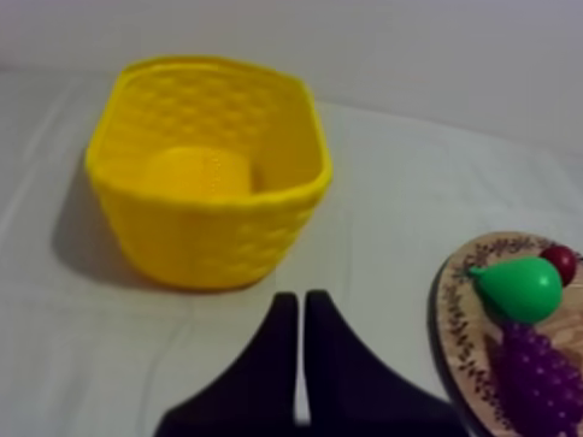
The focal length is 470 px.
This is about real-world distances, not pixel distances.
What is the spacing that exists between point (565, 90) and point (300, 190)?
2.127 feet

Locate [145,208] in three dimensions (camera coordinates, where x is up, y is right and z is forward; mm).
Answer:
(7, -100, 310)

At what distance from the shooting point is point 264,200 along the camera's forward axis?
0.318 meters

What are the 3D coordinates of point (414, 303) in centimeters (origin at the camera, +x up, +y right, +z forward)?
(-8.2, 11.9, 43.3)

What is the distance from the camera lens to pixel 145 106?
0.465 meters

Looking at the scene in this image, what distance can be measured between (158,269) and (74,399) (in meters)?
0.127

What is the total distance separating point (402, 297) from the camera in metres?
0.436

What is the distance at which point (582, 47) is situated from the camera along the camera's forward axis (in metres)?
0.655

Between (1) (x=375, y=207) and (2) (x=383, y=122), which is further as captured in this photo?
(2) (x=383, y=122)

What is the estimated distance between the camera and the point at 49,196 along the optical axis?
0.447 m

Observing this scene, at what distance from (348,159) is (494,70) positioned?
1.038 ft

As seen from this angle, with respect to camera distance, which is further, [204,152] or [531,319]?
[204,152]

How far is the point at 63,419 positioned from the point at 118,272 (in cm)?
14.8

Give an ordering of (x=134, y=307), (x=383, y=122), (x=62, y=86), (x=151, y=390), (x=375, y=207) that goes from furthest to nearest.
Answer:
(x=383, y=122) → (x=62, y=86) → (x=375, y=207) → (x=134, y=307) → (x=151, y=390)

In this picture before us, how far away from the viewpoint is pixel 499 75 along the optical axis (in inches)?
27.26

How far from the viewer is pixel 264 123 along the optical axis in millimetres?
513

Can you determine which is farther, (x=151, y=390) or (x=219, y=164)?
(x=219, y=164)

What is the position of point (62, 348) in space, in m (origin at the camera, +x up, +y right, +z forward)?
(-0.101, -0.179, 0.322)

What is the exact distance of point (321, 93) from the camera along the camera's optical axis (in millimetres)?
703

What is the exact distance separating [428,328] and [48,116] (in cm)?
53.2

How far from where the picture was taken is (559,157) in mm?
780

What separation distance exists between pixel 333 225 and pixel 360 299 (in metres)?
0.102

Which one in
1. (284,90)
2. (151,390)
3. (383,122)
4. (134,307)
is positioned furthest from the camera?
(383,122)
